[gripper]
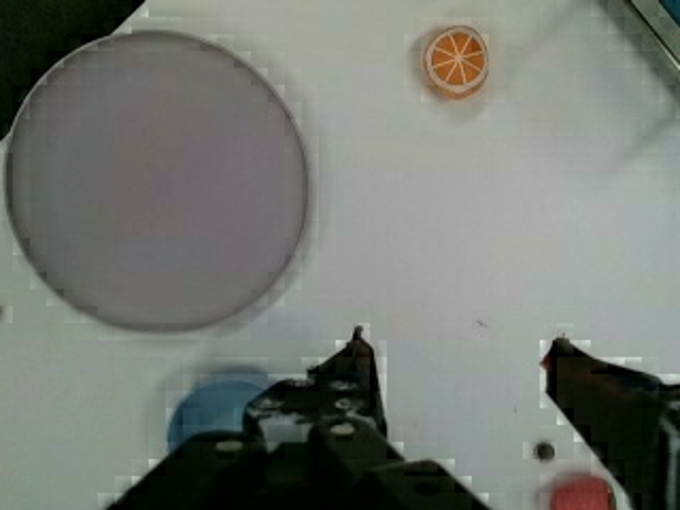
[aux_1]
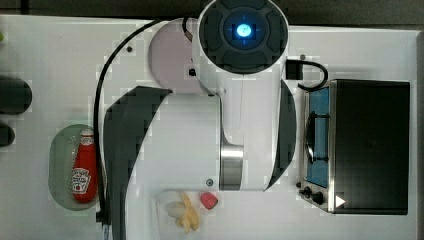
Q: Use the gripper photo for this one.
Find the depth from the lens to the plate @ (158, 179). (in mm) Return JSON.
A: {"value_mm": 527}
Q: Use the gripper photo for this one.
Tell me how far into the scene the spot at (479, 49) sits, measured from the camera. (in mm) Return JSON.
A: {"value_mm": 534}
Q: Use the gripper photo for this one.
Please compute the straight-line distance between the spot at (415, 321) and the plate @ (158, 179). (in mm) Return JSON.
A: {"value_mm": 239}
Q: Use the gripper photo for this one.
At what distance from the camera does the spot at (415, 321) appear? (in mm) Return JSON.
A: {"value_mm": 541}
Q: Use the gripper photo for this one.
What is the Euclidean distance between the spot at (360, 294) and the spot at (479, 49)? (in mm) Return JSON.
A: {"value_mm": 222}
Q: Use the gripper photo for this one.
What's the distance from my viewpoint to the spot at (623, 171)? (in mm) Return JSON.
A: {"value_mm": 544}
